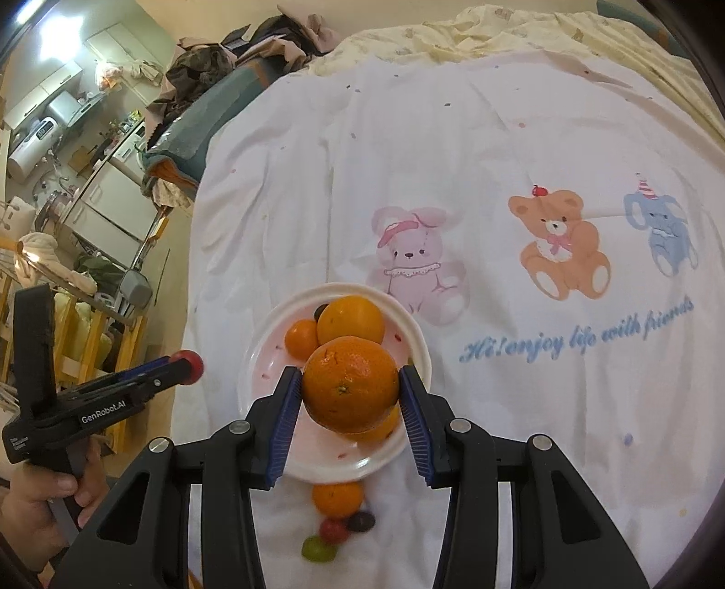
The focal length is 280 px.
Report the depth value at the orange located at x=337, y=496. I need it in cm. Approx. 19.1 centimeters.
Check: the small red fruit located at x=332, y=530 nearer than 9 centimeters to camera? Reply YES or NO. NO.
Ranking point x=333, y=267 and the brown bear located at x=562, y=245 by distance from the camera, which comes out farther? Point x=333, y=267.
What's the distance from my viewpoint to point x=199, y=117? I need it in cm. Approx. 39.4 centimeters.
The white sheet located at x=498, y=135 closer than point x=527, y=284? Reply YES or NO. NO.
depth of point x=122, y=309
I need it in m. Approx. 1.577 meters.
